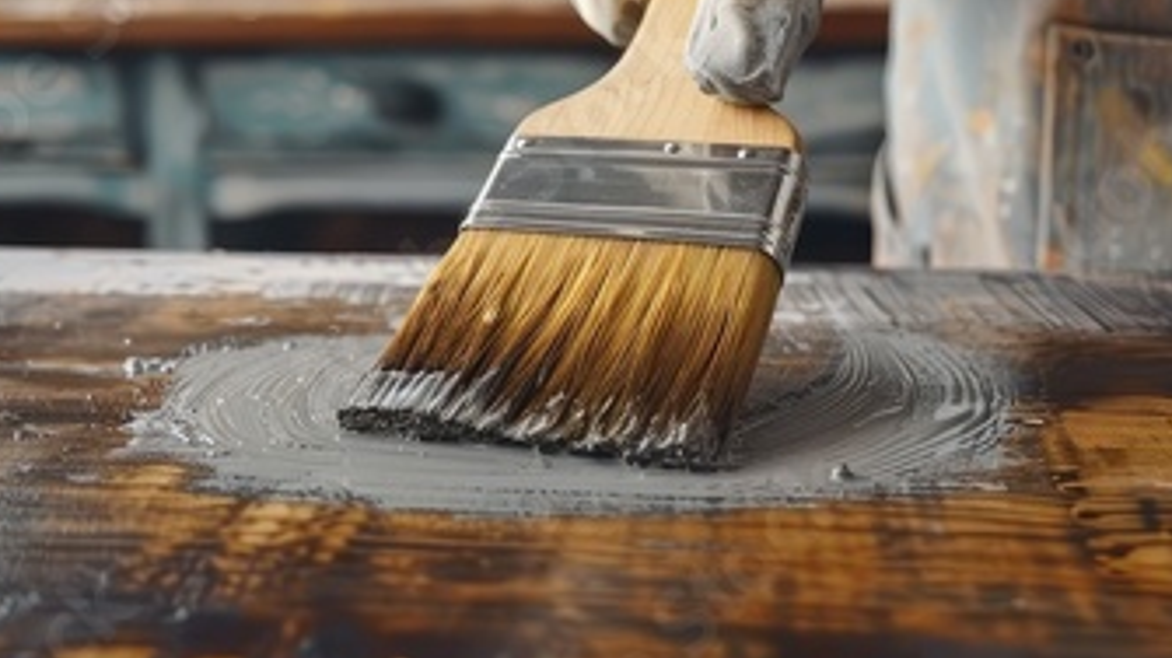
What's the camera depth reading for the brush bristle at (575,348)?
Answer: 73.4 centimeters
What's the depth of the paint brush at (606,267) in this frame?
Answer: 74.9 centimeters
Estimate the distance from the camera to the brush metal ferrule at (648,194).
Answer: 76.3 centimeters
